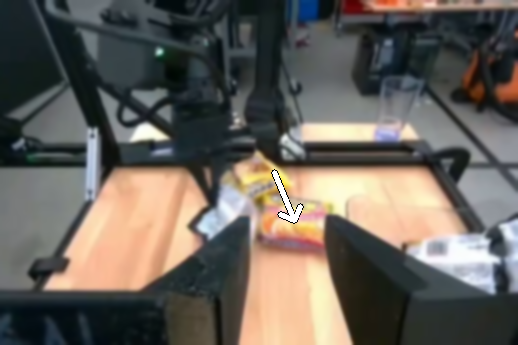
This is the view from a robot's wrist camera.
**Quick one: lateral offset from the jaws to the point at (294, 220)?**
Right by 5.6 centimetres.

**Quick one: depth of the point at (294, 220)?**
Around 53.8 centimetres.

